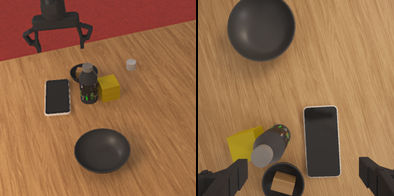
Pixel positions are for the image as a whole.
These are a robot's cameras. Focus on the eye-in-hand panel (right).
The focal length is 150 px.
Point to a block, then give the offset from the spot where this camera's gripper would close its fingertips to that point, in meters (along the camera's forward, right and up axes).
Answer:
[283,183], offset (0.171, -0.033, -0.111)

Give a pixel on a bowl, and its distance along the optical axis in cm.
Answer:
(285, 170), 34.3 cm

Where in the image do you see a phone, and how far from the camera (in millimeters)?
(321,141), 330 millimeters

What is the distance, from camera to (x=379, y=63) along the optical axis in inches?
12.81

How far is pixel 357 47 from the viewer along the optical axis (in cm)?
33.0

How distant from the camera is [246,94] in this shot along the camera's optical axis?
356mm

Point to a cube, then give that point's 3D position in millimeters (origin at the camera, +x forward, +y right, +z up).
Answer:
(243,143), at (299, -102, -88)

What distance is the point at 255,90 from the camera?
0.354m

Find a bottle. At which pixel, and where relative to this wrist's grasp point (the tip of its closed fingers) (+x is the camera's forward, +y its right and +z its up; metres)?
[270,146], offset (0.098, -0.047, -0.010)

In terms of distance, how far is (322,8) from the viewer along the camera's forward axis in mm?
338

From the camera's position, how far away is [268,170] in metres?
0.320

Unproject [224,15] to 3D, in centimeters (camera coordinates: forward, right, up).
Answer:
(36.2, -16.7, 19.4)

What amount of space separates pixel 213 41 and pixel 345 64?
31.3 centimetres

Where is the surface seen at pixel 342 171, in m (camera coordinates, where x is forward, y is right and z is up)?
(0.334, 0.105, -0.167)

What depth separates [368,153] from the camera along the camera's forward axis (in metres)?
0.328

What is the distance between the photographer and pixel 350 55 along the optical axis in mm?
332

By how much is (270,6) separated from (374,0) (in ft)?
0.769

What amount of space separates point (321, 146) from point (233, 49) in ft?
0.987

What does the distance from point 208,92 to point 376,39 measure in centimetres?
40.8
